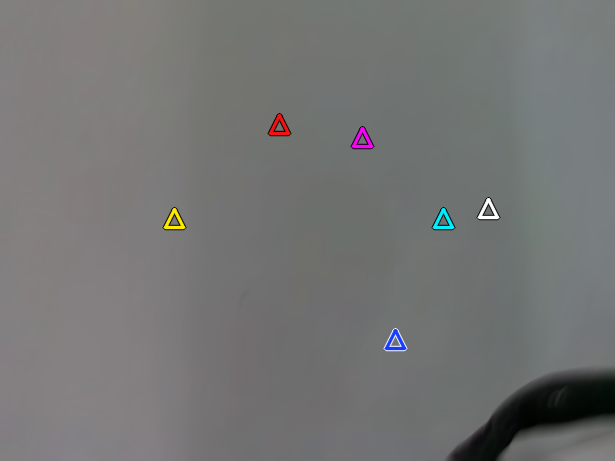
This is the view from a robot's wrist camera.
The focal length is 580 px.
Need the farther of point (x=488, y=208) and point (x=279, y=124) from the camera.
Point (x=488, y=208).
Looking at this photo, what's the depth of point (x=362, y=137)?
0.374 m.
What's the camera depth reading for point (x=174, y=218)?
0.328 m.
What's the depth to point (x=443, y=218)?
0.402 m.
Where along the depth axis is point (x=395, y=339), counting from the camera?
0.392 m.
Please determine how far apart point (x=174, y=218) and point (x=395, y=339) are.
0.168 m.
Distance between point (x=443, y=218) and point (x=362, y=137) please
0.082 m.
